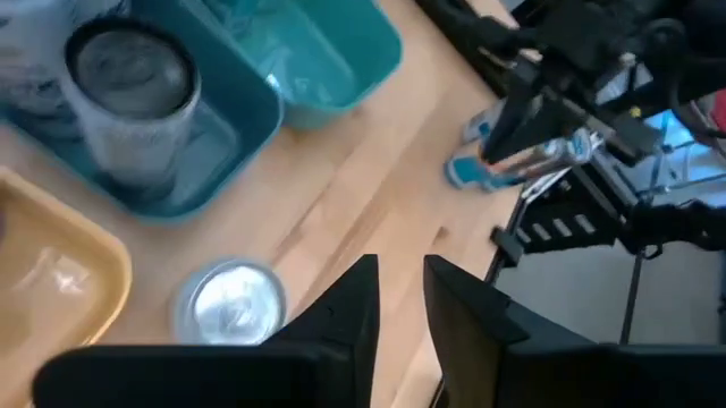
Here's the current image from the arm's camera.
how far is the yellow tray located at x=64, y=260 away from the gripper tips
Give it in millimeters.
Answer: 275 mm.
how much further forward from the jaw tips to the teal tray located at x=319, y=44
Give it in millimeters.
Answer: 358 mm.
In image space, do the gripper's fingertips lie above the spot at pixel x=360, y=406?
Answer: Yes.
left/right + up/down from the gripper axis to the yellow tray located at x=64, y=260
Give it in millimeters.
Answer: Left: 229 mm, down: 70 mm.
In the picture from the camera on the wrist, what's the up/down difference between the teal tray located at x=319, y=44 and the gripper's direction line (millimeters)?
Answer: Up: 88 mm.
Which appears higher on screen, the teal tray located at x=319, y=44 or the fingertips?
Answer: The teal tray located at x=319, y=44.
